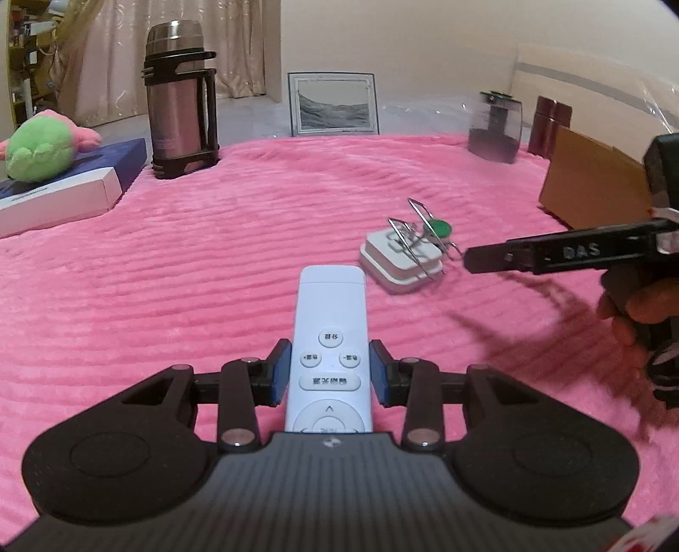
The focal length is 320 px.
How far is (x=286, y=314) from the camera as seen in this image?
0.241 m

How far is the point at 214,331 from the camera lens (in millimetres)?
222

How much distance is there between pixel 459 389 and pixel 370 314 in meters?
0.156

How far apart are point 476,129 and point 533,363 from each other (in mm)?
596

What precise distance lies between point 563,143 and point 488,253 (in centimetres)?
31.6

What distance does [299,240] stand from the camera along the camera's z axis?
323mm

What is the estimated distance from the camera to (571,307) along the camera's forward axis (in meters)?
0.241

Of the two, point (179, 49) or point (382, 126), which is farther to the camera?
point (382, 126)

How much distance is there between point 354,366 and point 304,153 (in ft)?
1.441

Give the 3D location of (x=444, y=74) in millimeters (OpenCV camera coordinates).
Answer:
(534, -927, 1228)

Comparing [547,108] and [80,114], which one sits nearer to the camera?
[547,108]

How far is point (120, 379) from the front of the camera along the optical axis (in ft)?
0.579

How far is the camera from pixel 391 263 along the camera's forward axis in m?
0.259

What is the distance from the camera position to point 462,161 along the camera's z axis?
1.824 feet

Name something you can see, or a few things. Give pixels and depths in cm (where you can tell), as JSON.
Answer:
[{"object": "dark jar", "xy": [497, 128], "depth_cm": 57.9}, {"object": "white remote control", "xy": [330, 323], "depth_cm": 15.5}, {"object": "cardboard box", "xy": [594, 187], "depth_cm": 30.0}, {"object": "steel thermos", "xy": [180, 98], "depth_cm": 43.2}, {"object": "plush toy", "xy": [43, 145]}]

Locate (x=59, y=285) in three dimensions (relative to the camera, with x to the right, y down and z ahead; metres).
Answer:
(-0.296, 0.017, 0.249)

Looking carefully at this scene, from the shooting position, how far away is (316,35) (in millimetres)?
1002

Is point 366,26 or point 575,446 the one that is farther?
point 366,26
